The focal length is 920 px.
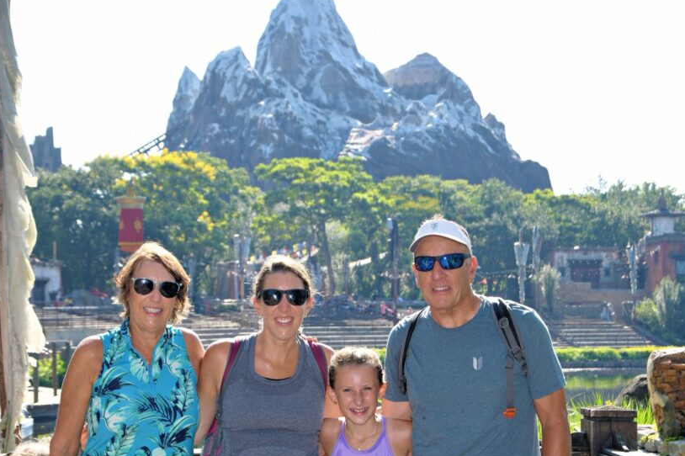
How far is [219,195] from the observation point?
61038 mm

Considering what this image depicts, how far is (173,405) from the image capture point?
8.85 ft

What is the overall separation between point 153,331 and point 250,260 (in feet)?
168

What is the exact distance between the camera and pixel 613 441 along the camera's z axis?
4.02 metres

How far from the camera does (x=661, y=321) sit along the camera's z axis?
133 ft

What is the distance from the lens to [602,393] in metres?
24.7

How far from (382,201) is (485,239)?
24.0ft

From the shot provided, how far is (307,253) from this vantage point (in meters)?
56.8

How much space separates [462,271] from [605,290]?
49603 millimetres

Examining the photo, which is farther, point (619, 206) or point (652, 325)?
point (619, 206)

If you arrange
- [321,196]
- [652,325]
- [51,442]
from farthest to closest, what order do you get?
[321,196], [652,325], [51,442]

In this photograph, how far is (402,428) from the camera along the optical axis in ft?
9.74

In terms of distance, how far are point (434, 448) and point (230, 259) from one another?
54045mm

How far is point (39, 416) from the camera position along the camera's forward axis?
17.4 metres

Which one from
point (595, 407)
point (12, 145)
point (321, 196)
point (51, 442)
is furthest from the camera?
point (321, 196)

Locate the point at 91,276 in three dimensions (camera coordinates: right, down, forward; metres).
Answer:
(-14.39, 2.77, 52.23)

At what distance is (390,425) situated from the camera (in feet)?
9.74

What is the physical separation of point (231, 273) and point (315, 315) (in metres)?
11.4

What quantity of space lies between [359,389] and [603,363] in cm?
3191

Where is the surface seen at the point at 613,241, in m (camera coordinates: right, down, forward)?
(17.14, 0.88, 58.02)

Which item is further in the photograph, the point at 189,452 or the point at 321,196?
the point at 321,196

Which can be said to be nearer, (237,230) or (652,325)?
(652,325)

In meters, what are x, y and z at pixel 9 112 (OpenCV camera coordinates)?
(-2.14, -0.74, 5.87)
